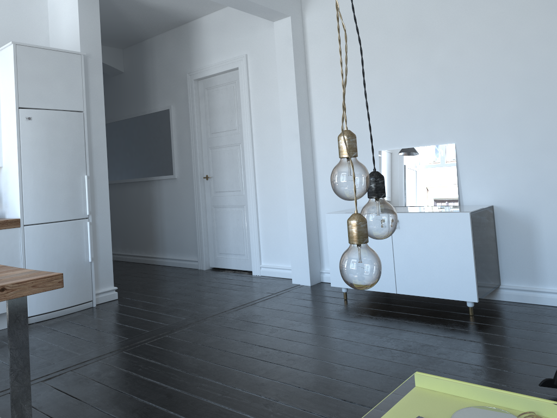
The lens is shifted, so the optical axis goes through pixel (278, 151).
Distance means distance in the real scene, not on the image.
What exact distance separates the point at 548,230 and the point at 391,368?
1733 mm

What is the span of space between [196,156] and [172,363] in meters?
3.31

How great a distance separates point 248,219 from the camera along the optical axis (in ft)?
18.0

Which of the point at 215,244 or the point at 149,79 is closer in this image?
the point at 215,244

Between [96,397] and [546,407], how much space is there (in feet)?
26.8

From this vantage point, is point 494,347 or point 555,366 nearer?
point 555,366

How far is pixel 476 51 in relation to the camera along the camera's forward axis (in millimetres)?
3803

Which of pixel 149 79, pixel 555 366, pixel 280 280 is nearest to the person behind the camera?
pixel 555 366

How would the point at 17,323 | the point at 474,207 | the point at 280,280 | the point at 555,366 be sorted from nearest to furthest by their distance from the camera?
the point at 17,323, the point at 555,366, the point at 280,280, the point at 474,207

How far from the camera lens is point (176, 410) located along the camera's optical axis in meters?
2.27

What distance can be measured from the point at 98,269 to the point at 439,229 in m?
3.12

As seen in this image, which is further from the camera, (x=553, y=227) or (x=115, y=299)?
(x=115, y=299)

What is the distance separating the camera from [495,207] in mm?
3718

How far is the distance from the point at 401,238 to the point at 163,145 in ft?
12.4

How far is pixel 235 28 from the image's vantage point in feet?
18.1

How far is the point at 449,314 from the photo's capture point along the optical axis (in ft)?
11.2

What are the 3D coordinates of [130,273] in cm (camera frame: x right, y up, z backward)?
(-185, -152, -599)

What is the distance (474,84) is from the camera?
3.82 meters

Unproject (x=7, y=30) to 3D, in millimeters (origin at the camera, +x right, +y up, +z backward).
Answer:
(-2663, 1189, -4704)

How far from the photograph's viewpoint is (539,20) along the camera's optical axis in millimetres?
3516

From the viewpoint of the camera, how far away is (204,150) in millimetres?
5961

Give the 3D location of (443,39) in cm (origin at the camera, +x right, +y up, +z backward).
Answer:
(137, 93, -397)

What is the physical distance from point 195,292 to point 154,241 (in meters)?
2.05
